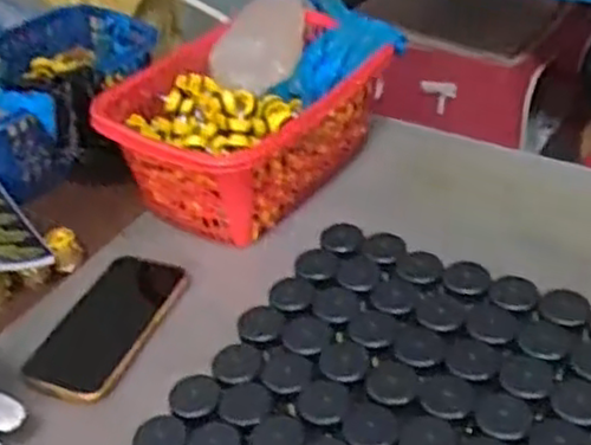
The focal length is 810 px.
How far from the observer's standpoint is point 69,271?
2.411 ft

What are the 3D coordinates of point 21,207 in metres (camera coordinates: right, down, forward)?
(-0.254, -0.014, 0.756)

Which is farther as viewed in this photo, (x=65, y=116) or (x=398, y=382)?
(x=65, y=116)

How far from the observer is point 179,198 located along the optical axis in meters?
0.718

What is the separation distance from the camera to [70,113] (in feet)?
2.501

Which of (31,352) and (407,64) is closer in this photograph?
(31,352)

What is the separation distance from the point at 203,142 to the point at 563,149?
128.9 centimetres

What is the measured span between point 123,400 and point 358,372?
0.191m

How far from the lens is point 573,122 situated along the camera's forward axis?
1.781 meters

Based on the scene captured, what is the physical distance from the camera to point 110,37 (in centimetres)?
87.3

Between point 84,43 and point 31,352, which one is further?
point 84,43

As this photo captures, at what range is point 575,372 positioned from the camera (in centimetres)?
51.9

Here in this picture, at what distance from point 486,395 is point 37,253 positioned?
0.386m

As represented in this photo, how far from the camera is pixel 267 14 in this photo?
0.818 m

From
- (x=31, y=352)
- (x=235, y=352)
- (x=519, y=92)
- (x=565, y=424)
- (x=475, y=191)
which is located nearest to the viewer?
(x=565, y=424)

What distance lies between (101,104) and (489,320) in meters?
0.392

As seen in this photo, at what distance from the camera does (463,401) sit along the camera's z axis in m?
0.511

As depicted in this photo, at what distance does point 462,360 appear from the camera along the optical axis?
1.757 ft

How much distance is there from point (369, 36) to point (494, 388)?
1.363 ft

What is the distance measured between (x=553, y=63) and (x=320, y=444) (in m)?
1.404

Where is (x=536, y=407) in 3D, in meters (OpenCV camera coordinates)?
(0.147, 0.113, 0.502)

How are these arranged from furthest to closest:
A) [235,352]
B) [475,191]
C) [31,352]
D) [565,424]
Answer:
[475,191], [31,352], [235,352], [565,424]

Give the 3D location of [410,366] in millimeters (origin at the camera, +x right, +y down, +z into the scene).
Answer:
(75, 94, 535)
